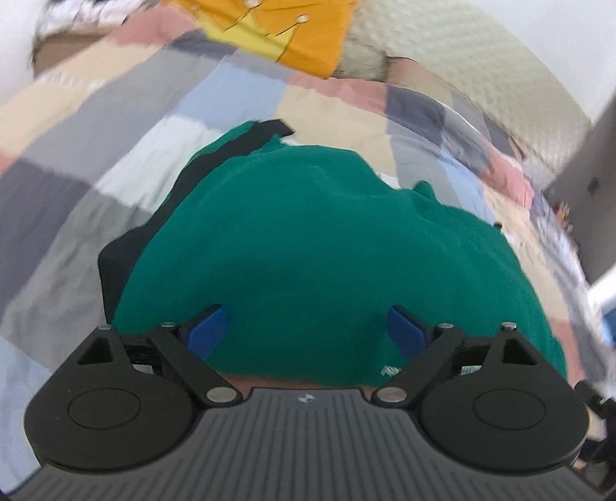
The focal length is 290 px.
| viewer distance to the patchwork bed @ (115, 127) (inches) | 12.5 |
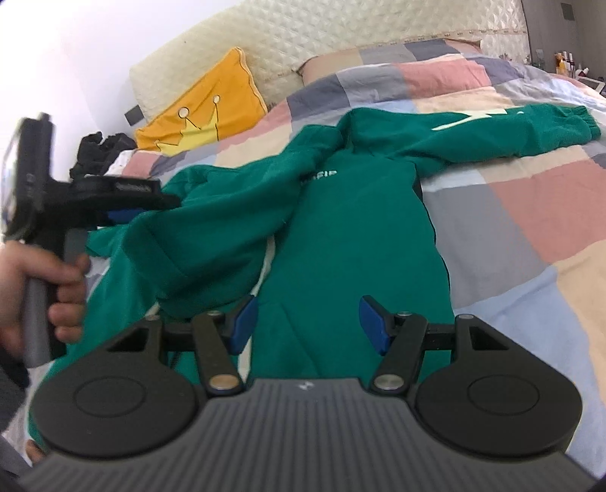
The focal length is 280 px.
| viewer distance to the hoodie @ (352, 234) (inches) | 10.3 |
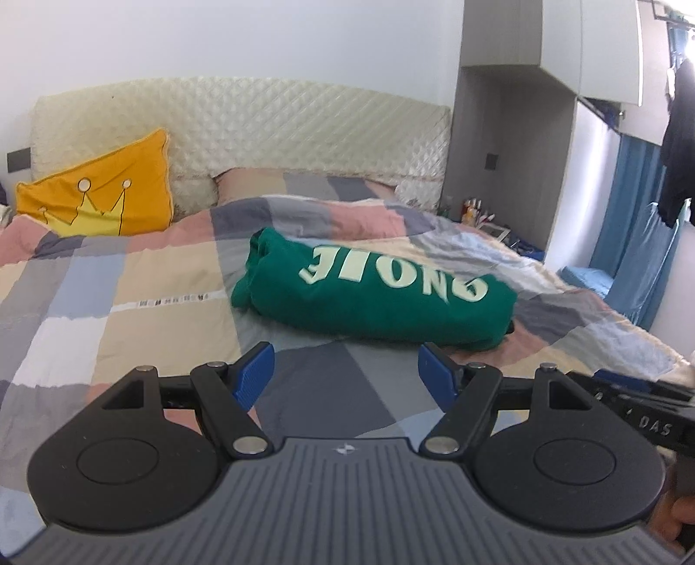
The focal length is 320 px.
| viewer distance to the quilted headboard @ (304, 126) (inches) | 46.3 |
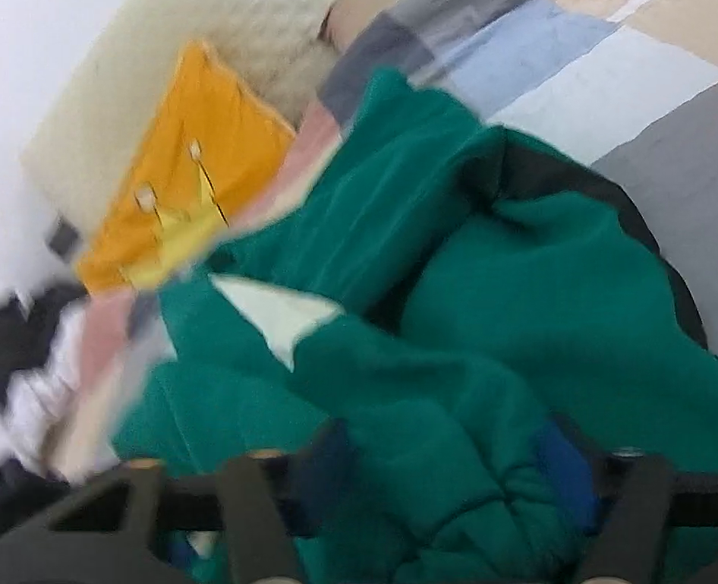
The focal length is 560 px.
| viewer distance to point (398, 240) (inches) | 12.8 |
